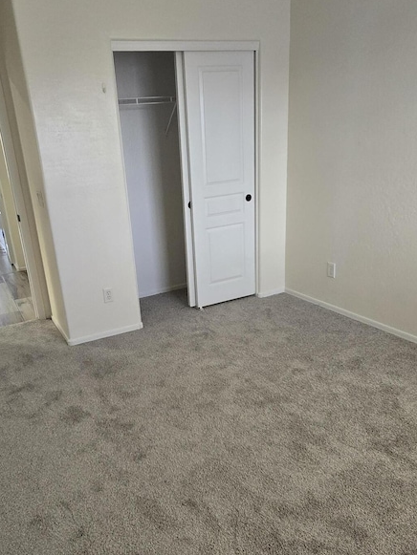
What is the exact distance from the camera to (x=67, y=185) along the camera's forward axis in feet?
11.4

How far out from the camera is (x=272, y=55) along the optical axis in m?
4.23

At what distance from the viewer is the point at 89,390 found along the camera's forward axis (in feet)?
9.90

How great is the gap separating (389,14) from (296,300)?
238cm

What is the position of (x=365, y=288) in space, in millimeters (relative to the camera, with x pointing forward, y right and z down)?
(3934, 1316, 112)

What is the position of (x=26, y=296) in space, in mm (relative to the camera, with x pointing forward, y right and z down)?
(5127, -2123, 227)

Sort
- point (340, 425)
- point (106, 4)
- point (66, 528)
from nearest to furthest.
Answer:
point (66, 528), point (340, 425), point (106, 4)

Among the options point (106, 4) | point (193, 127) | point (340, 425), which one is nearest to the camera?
point (340, 425)

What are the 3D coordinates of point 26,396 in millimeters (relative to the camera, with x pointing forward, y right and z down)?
(2951, -1250, 820)

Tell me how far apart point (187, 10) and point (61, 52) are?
108cm

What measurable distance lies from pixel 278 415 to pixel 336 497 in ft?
2.25

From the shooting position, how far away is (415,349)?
3469 mm

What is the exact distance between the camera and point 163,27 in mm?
3640

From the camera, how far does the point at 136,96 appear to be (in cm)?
448

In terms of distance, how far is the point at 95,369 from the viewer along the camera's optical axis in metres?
3.31

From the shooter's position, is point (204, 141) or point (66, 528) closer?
point (66, 528)

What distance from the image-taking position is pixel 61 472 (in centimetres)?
222

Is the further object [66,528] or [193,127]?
[193,127]

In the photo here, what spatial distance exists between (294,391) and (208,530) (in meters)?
1.25

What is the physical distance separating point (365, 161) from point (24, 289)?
3961 millimetres

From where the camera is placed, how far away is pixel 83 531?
1.84 m

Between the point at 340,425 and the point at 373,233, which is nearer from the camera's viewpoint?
the point at 340,425

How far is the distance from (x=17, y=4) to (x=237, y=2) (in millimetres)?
1761
